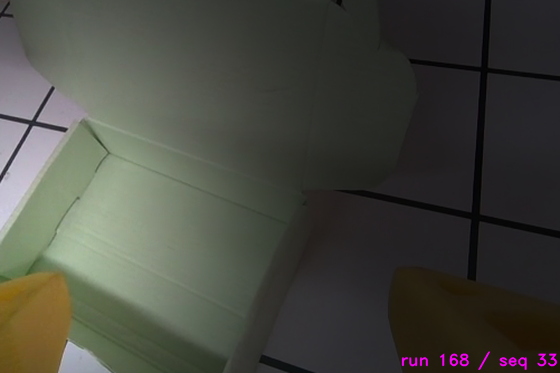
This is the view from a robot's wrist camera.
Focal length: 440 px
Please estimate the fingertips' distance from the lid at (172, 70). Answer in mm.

Approximately 139 mm.

